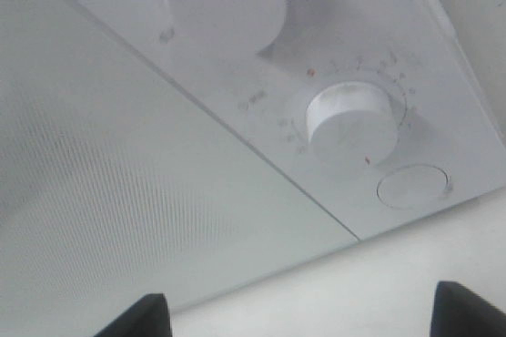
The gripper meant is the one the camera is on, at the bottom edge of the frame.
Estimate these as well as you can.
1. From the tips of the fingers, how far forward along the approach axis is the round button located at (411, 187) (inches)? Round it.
5in.
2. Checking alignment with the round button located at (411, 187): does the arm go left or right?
Right.
